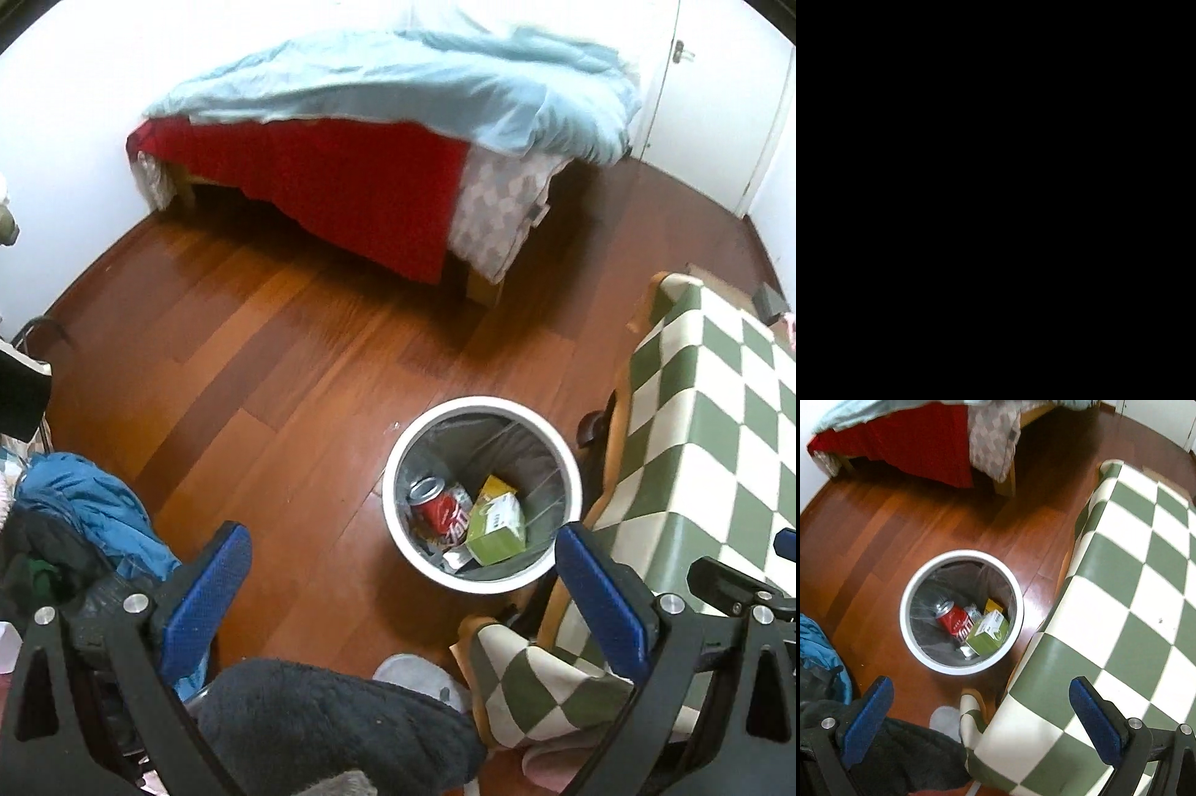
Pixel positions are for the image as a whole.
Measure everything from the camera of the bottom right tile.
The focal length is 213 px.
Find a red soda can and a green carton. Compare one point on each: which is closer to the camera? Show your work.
Red soda can: pixel (957, 621), depth: about 54.3 cm
Green carton: pixel (986, 636), depth: about 48.3 cm
Comparison: 48.3 < 54.3
Closer to the camera: green carton
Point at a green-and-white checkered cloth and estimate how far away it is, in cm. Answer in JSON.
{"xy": [1154, 604], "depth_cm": 19.4}
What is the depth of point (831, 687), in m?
0.51
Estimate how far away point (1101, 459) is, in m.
0.81
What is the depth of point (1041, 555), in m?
0.70
